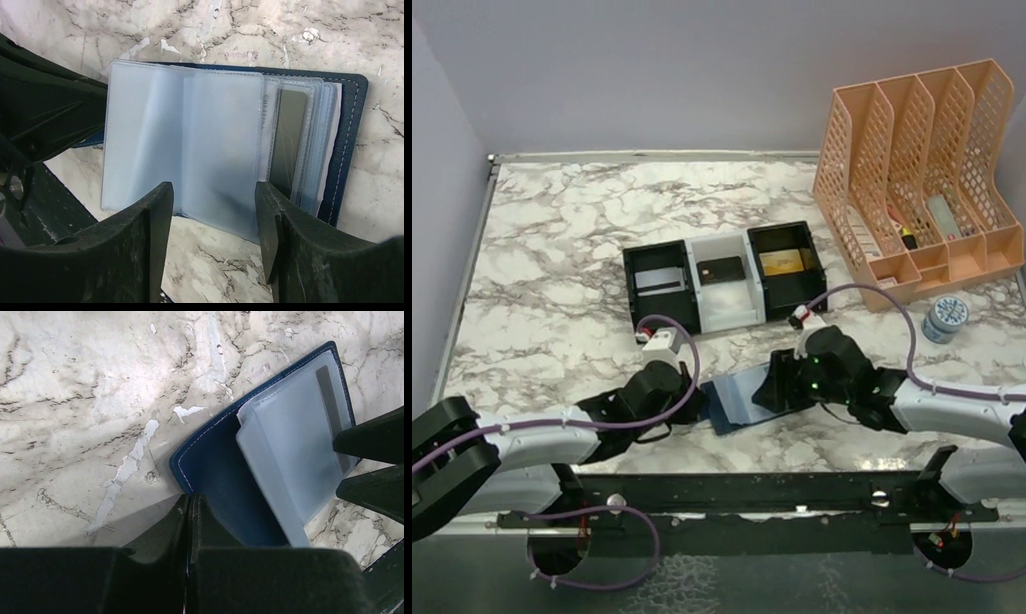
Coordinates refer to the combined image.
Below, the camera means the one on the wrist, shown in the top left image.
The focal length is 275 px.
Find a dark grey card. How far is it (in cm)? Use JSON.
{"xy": [288, 135], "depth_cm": 14.0}
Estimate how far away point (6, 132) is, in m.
0.17
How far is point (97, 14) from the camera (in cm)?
22.3
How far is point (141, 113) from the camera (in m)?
0.16
